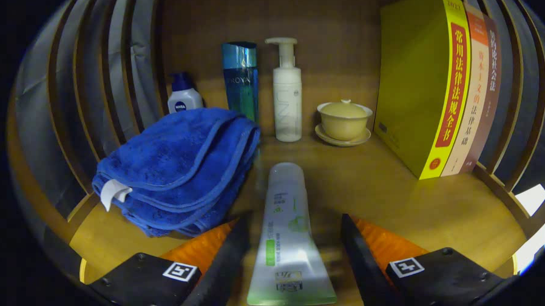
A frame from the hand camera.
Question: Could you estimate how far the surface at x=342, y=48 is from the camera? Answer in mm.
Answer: The range from the camera to the surface at x=342, y=48 is 270 mm.

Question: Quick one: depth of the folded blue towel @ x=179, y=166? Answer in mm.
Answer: The estimated depth of the folded blue towel @ x=179, y=166 from the camera is 161 mm.

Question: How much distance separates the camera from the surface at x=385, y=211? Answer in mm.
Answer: Along the camera's viewing axis, the surface at x=385, y=211 is 165 mm out.

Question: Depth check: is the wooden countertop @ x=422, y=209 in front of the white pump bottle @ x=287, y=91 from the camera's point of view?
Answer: yes

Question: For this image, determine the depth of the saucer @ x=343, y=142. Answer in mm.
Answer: The range from the camera to the saucer @ x=343, y=142 is 277 mm.

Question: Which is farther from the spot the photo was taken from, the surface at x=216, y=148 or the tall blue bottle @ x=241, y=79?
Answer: Between the tall blue bottle @ x=241, y=79 and the surface at x=216, y=148, the one that lies farther from the camera is the tall blue bottle @ x=241, y=79.

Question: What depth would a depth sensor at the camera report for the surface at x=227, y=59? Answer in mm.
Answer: Measured from the camera, the surface at x=227, y=59 is 246 mm away.

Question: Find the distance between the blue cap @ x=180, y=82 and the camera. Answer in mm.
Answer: The photo places the blue cap @ x=180, y=82 at a depth of 296 mm.

